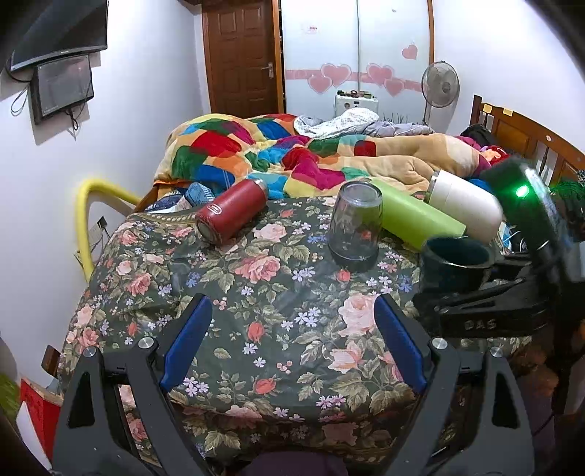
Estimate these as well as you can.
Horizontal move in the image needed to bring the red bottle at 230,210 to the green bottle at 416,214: right.
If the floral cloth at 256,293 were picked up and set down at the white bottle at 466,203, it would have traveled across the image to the right.
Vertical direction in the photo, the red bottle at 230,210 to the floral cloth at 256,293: down.
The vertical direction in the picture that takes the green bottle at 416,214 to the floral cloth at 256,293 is down.
